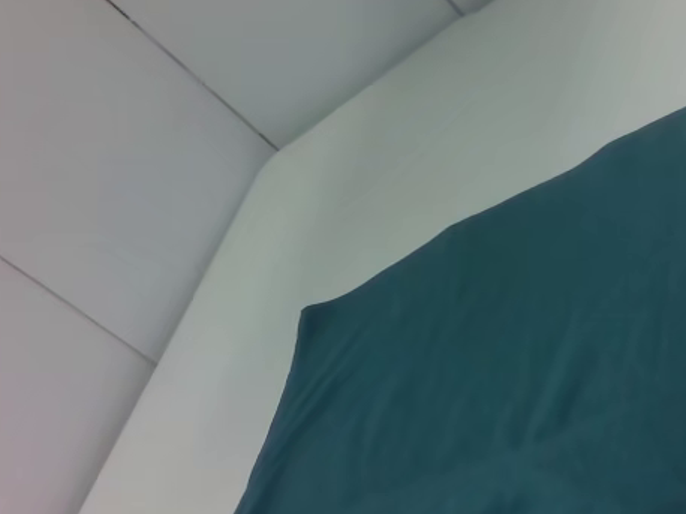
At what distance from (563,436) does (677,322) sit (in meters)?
0.081

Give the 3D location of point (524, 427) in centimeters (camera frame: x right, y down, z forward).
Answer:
(9.8, 9.2, 48.4)

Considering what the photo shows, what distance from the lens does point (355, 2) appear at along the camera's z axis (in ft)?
3.479

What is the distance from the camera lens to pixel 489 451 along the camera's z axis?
49.4 cm

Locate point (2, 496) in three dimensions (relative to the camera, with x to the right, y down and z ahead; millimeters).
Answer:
(-331, 234, 915)

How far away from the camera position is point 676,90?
0.583 meters

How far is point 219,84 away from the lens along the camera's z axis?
1.221 meters

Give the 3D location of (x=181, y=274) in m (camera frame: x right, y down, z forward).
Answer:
(-0.198, 0.022, 1.134)

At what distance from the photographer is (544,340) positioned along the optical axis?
0.520 m

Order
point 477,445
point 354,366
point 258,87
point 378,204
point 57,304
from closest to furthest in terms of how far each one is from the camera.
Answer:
point 477,445 < point 354,366 < point 378,204 < point 57,304 < point 258,87

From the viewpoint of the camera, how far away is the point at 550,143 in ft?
2.203

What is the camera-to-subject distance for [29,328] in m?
0.985

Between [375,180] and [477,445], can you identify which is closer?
[477,445]

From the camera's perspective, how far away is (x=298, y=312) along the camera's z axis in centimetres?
84.3

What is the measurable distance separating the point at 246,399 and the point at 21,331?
309 mm

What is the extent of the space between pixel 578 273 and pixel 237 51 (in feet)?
2.430

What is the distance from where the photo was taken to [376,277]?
756mm

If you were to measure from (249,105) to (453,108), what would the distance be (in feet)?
1.425

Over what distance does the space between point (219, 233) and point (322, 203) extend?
24.1cm

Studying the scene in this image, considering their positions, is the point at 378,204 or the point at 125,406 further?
the point at 125,406

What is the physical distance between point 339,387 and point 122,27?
698 mm

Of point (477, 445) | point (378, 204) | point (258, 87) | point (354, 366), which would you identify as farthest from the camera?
point (258, 87)

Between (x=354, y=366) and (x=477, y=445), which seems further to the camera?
(x=354, y=366)
